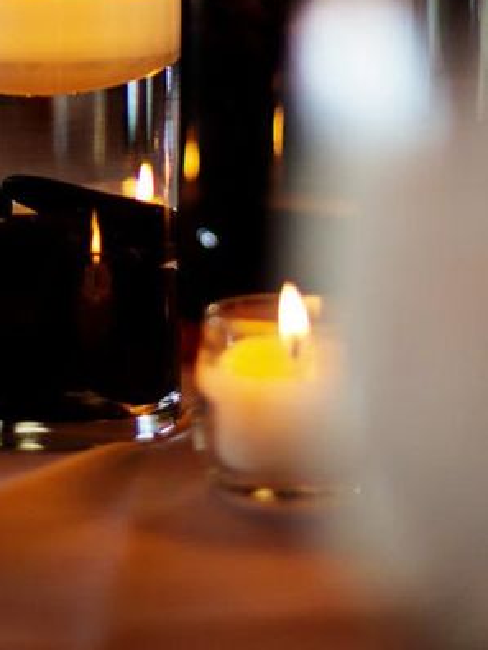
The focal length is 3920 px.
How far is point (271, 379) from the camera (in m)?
1.043
